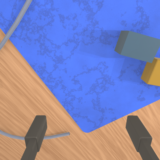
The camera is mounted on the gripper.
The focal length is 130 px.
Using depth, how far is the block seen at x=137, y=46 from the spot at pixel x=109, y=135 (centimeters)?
18.4 cm
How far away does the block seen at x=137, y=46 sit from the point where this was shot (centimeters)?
15.6 cm
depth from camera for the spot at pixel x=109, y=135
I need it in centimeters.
25.7 cm
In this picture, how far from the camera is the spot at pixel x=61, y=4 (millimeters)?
172 mm
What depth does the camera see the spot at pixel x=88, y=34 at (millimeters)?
185 mm
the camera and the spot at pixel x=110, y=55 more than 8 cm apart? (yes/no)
Yes
